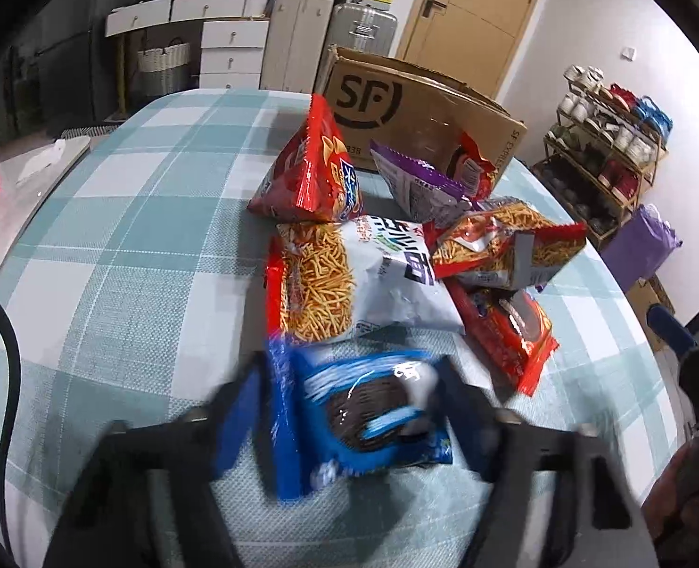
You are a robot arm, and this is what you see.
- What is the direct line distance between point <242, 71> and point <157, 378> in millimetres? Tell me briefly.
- Approximately 1835 mm.
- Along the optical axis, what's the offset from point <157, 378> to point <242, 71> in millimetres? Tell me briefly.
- 1168 mm more distance.
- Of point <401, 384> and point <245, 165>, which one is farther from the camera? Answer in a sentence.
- I think point <245, 165>.
